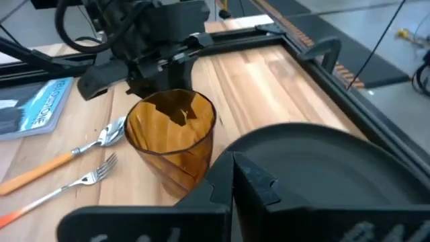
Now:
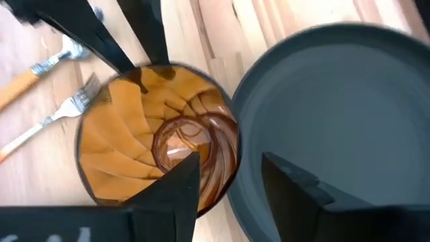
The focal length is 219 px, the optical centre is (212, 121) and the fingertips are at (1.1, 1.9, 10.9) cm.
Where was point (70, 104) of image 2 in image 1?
[89, 175]
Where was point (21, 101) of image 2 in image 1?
[53, 173]
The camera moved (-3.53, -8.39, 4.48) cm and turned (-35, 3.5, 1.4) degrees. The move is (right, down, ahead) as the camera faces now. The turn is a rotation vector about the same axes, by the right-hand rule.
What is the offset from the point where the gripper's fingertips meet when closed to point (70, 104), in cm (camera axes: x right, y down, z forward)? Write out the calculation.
Same point in image 1: (89, 175)
Lens distortion: small
Without the rotation = (89, 175) rotated by (35, -3.5, -1.4) degrees = (65, 39)
Disparity in y = 39 - 104 = -65 px
Pixels from centre = 39 - 121 = -82 px
Depth = (focal length * move down - pixels from centre * move ahead) / disparity = (219 * (-8.39) - (-82) * 4.48) / (-65) = (-1837.41 - (-367.36)) / (-65) = -1470.05 / (-65) = 22.6 cm
Right of the camera ~ -14.9 cm
Down from the camera ~ -1.8 cm
From the fingertips = (right, down, depth) - fingertips = (-14.9, -1.8, 22.6) - (1.1, 1.9, 10.9) = (-16.0, -3.7, 11.7) cm
Would closing now pinch that exact spot? no
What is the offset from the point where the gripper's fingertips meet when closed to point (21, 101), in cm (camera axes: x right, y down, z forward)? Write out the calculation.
Same point in image 1: (53, 173)
Lens distortion: small
Without the rotation = (53, 173) rotated by (35, -3.5, -1.4) degrees = (24, 38)
Disparity in y = 38 - 101 = -63 px
Pixels from centre = 38 - 121 = -83 px
Depth = (focal length * move down - pixels from centre * move ahead) / disparity = (219 * (-8.39) - (-83) * 4.48) / (-63) = (-1837.41 - (-371.84)) / (-63) = -1465.57 / (-63) = 23.3 cm
Right of the camera ~ -20.6 cm
Down from the camera ~ -2.2 cm
From the fingertips = (right, down, depth) - fingertips = (-20.6, -2.2, 23.3) - (1.1, 1.9, 10.9) = (-21.7, -4.1, 12.4) cm
Would closing now pinch that exact spot? no
